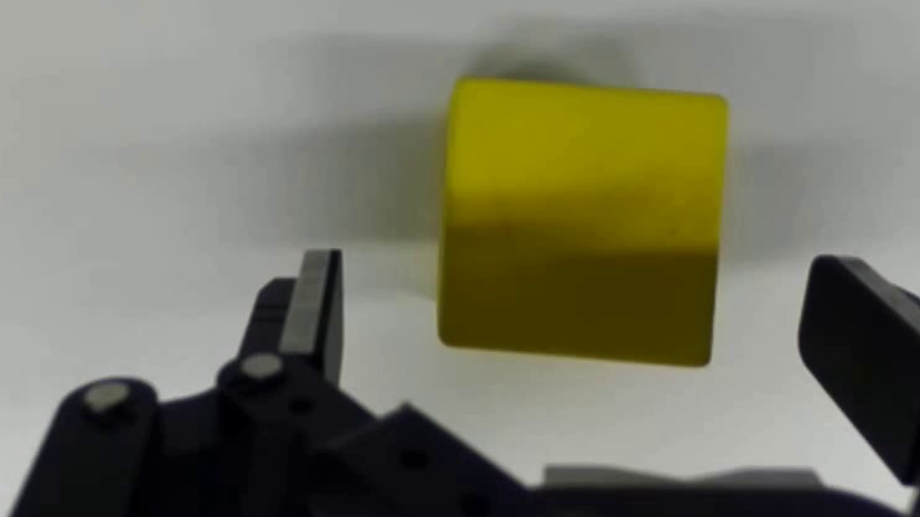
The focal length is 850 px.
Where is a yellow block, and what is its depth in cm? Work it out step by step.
Pixel: (584, 166)
Endpoints: (444, 211), (718, 231)
Apparent size = sqrt((718 - 444)**2 + (231 - 211)**2) = 275 px
Real size ~ 5.0 cm
Distance from the camera = focal length * real size / apparent size = 850 * 5.0 / 275 = 15.5 cm
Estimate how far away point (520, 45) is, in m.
0.203
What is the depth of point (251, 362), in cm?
11.3
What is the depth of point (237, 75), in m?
0.205
